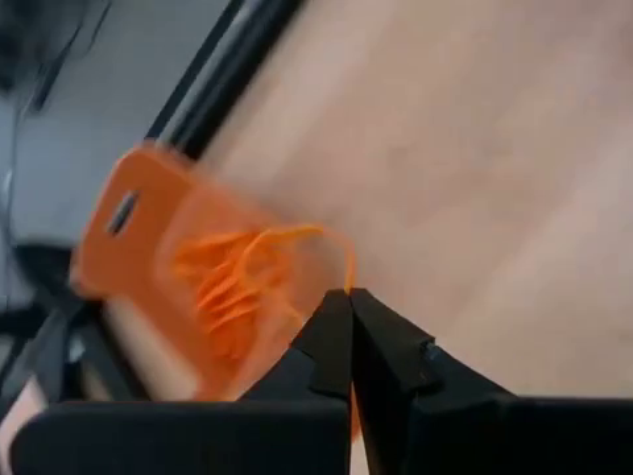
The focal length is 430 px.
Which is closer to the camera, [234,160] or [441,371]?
[441,371]

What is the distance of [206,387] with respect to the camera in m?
0.23

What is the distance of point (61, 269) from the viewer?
1.126 ft

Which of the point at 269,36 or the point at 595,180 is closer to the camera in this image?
the point at 595,180

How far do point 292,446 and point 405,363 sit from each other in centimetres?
3.6

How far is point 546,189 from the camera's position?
0.20m

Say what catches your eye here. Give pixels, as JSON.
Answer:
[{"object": "thin orange rubber band", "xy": [348, 280]}]

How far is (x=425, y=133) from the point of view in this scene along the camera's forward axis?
23.4cm

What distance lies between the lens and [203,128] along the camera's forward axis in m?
0.30

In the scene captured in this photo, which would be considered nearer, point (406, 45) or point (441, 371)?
point (441, 371)

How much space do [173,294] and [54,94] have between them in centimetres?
227.9

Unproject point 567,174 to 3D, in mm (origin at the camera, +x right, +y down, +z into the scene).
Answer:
(116, -29, 199)

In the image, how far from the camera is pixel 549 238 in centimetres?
19.9

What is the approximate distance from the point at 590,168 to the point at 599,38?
6.2 cm

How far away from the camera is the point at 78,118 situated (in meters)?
1.95

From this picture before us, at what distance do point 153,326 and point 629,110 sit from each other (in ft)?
0.89

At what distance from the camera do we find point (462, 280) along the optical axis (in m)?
0.21

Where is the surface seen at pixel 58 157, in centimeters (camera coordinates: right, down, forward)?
(-122.0, -37.8, 197.7)
